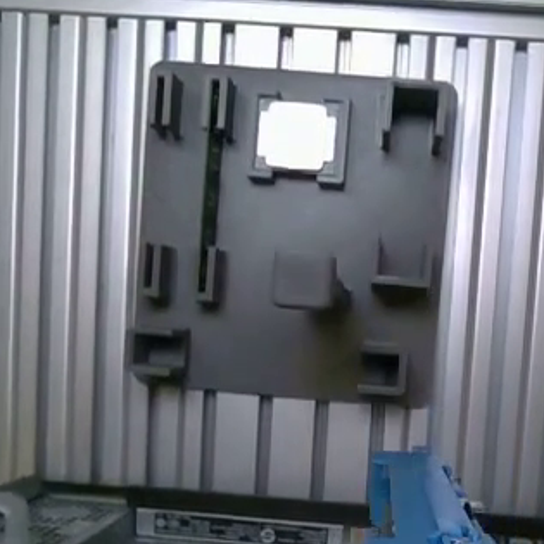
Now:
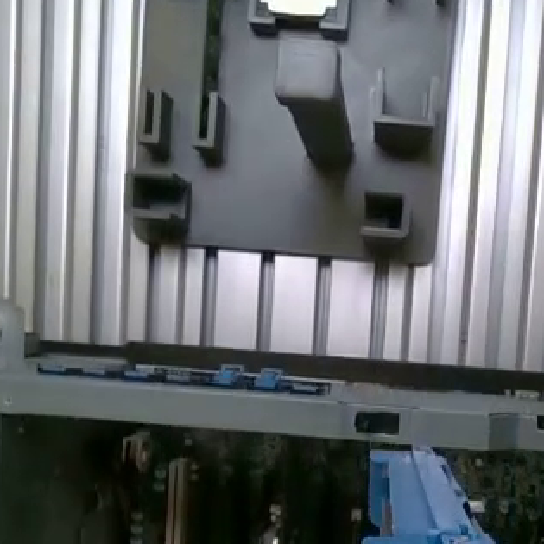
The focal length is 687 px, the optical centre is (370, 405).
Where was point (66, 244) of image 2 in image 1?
[67, 385]
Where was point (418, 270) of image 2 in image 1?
[415, 412]
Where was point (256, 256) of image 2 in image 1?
[254, 397]
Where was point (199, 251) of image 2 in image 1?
[198, 392]
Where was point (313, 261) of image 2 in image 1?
[311, 402]
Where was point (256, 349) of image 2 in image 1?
[255, 491]
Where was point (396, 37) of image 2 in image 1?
[393, 185]
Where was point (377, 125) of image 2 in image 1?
[374, 284]
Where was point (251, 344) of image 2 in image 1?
[250, 484]
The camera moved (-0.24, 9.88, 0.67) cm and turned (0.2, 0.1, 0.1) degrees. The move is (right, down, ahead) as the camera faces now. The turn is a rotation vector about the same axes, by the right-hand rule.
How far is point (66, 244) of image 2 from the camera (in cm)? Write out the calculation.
In image 1: (67, 385)
Lens distortion: small
Corrected for the turn = (67, 385) rotated by (-0.2, -0.1, -0.1) degrees = (66, 388)
Shift in y = 388 - 244 = 144 px
Pixels from centre = 388 - 405 = -17 px
Depth = (focal length × move down - pixels from centre × move ahead) / shift = (687 × 9.88 - (-17) × 0.67) / 144 = (6787.56 - (-11.39)) / 144 = 6798.95 / 144 = 47.2 cm
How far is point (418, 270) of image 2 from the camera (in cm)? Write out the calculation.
In image 1: (415, 412)
Lens distortion: small
Corrected for the turn = (415, 412) rotated by (-0.2, -0.1, -0.1) degrees = (414, 414)
Shift in y = 414 - 270 = 144 px
Pixels from centre = 414 - 405 = 9 px
Depth = (focal length × move down - pixels from centre × move ahead) / shift = (687 × 9.88 - 9 × 0.67) / 144 = (6787.56 - 6.03) / 144 = 6781.53 / 144 = 47.1 cm
